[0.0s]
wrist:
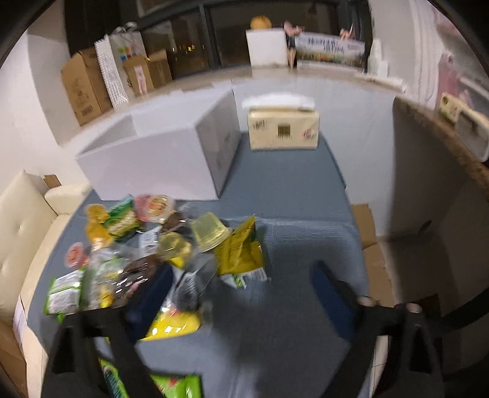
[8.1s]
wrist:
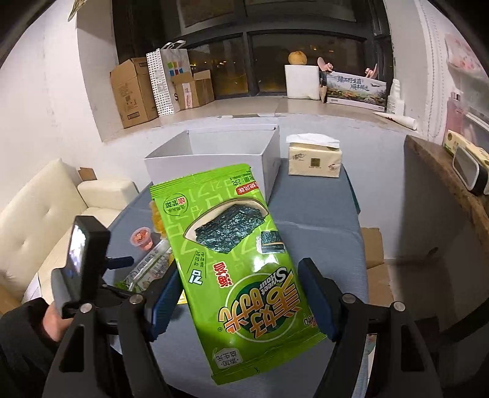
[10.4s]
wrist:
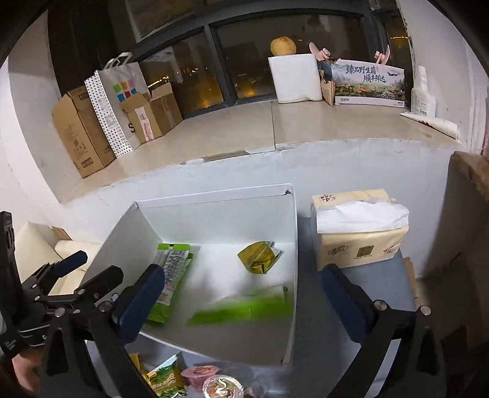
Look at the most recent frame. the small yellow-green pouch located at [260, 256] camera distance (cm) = 26.0
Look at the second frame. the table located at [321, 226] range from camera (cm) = 31.5
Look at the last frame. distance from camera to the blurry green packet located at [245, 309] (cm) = 23.0
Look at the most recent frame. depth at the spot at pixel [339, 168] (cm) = 31.1
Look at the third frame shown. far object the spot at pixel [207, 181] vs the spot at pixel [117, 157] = spot at pixel [117, 157]
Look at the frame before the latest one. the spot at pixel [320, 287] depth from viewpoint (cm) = 8.0
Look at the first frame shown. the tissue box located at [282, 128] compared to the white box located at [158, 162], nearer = white box
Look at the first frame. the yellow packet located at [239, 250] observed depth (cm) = 16.2
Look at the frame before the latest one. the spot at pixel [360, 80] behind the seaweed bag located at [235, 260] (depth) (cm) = 43.0
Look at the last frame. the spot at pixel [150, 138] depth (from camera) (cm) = 64.6
